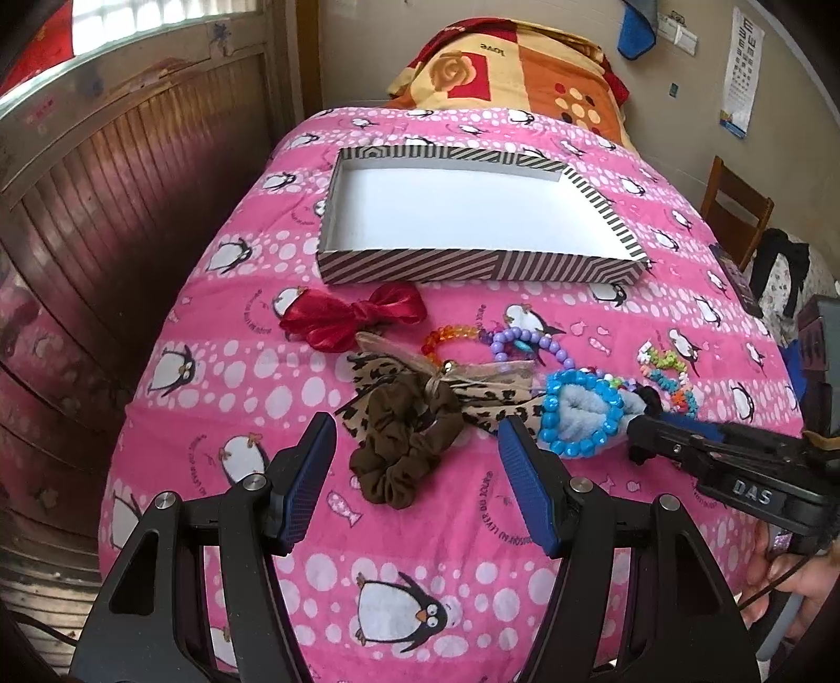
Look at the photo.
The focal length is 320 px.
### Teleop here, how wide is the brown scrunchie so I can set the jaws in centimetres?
5.1 centimetres

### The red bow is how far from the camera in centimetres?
22.3 centimetres

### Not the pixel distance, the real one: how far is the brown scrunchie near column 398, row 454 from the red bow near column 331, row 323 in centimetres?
10.3 centimetres

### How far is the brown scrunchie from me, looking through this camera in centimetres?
17.4 centimetres

